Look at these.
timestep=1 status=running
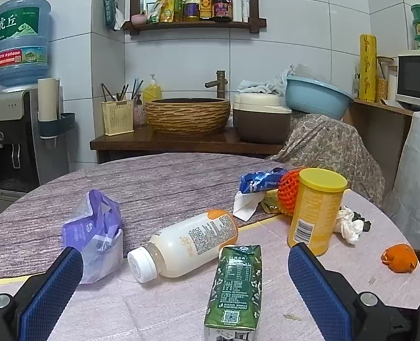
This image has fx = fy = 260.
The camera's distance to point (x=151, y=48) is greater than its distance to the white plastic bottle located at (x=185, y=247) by 39 inches.
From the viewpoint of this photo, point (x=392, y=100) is 38 inches away.
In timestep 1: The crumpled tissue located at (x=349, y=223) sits 14 inches from the camera.
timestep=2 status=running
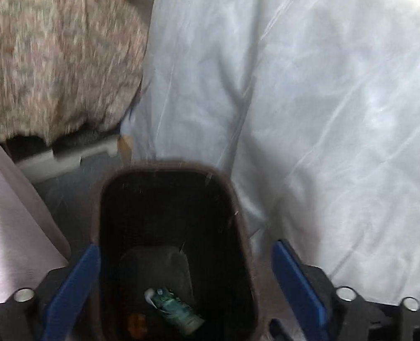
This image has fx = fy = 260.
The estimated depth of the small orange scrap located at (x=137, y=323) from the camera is 18 inches.
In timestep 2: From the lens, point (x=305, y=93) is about 11 inches away.
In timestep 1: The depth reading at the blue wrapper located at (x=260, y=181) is 16 inches.
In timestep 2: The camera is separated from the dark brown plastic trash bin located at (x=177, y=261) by 23 inches.
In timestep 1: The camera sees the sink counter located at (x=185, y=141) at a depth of 38 inches.
